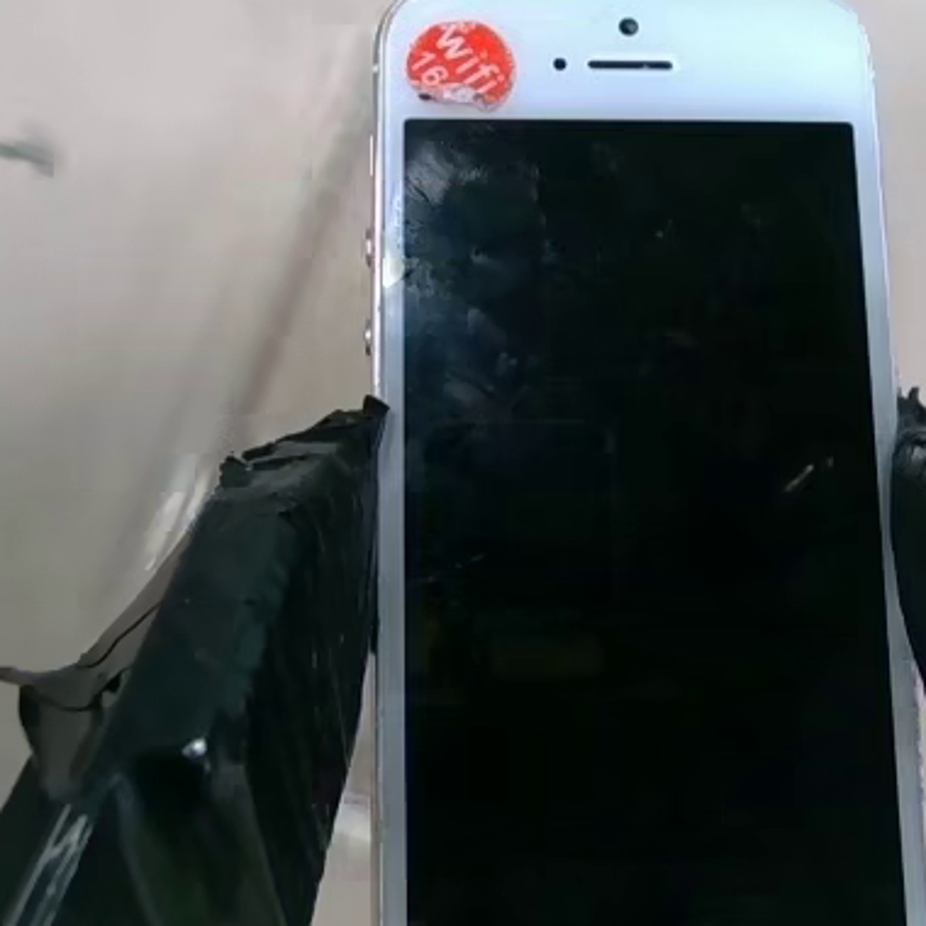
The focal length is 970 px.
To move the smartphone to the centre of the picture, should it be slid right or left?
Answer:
left
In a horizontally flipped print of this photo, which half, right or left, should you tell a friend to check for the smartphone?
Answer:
left
